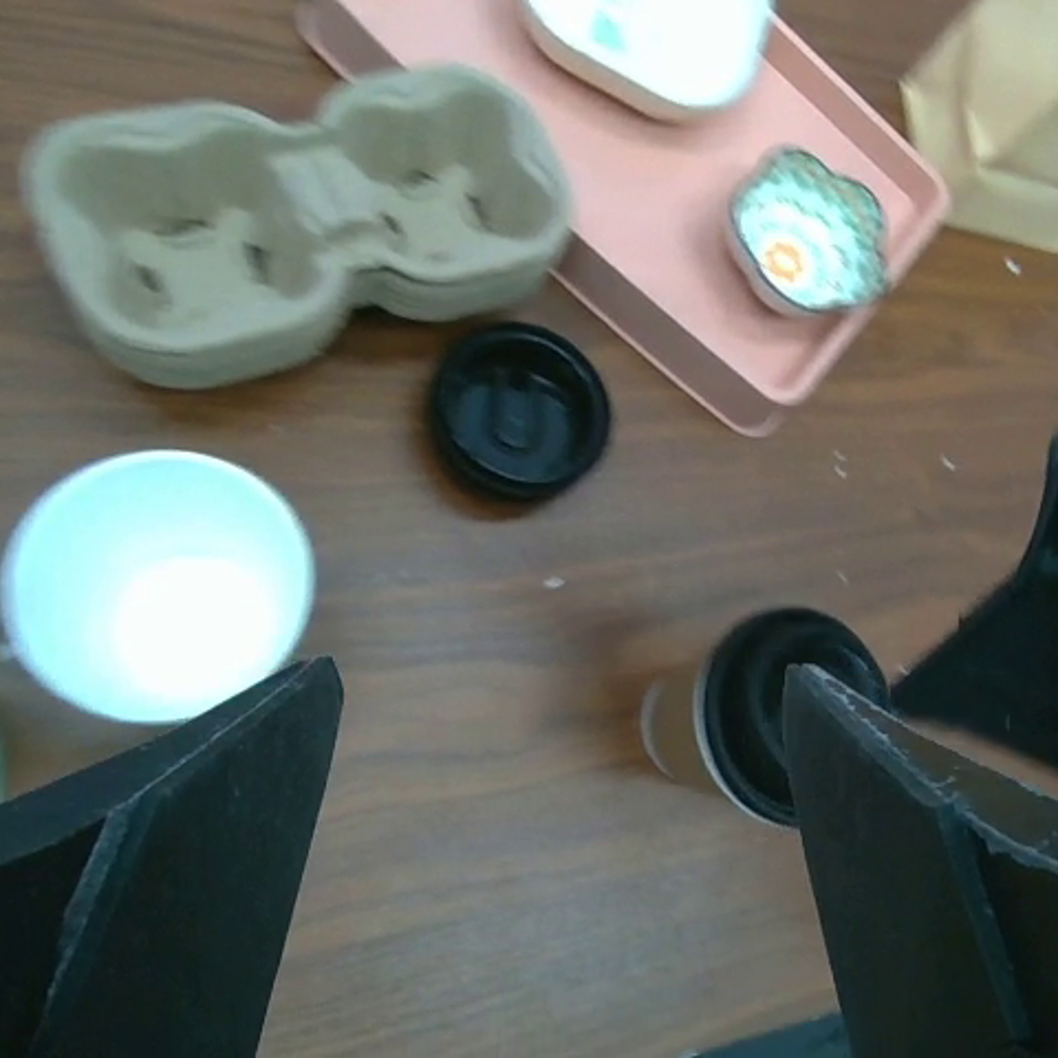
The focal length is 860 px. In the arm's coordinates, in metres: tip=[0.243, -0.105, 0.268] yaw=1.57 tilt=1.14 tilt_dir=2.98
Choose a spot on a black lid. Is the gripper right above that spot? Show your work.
Black lid: pixel (519, 406)
Where the gripper would land: (381, 739)
Error right in the picture ~ 0.053 m
Error up in the picture ~ 0.160 m
Picture right, in the arm's axes = (cos(yaw), sin(yaw)) = (cos(1.57), sin(1.57)) = (0.001, 1.000)
Picture up, in the arm's axes = (-sin(yaw), cos(yaw)) = (-1.000, 0.001)
Move = error right * picture right + error up * picture up = 0.053 * (0.001, 1.000) + 0.160 * (-1.000, 0.001) = (-0.160, 0.053) m
New position = tip + move = (0.243, -0.105) + (-0.160, 0.053) = (0.083, -0.052) m
Distance to move = sqrt((-0.160)**2 + 0.053**2) = 0.169 m
Lined up (within 0.02 m)? 0.169 >= 0.02, so no
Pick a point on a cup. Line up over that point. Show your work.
Cup: pixel (157, 583)
Where the gripper would land: (381, 739)
Error right in the picture ~ -0.085 m
Error up in the picture ~ 0.042 m
Picture right, in the arm's axes = (cos(yaw), sin(yaw)) = (cos(1.57), sin(1.57)) = (0.001, 1.000)
Picture up, in the arm's axes = (-sin(yaw), cos(yaw)) = (-1.000, 0.001)
Move = error right * picture right + error up * picture up = -0.085 * (0.001, 1.000) + 0.042 * (-1.000, 0.001) = (-0.042, -0.085) m
New position = tip + move = (0.243, -0.105) + (-0.042, -0.085) = (0.201, -0.190) m
Distance to move = sqrt((-0.042)**2 + (-0.085)**2) = 0.095 m
Already lined up (within 0.02 m)? 0.095 >= 0.02, so no
